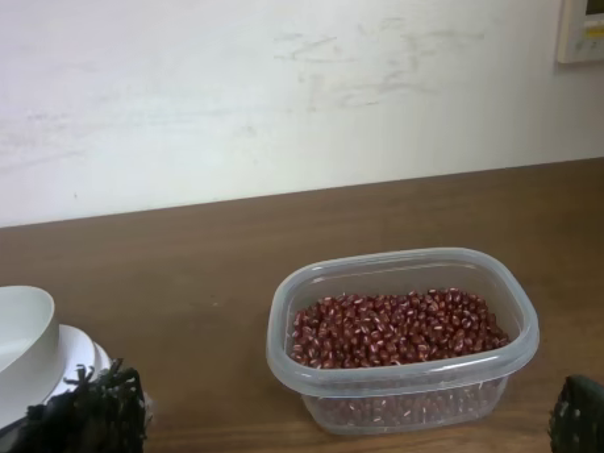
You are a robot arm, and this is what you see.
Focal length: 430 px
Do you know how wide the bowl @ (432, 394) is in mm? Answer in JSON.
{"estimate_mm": 153}

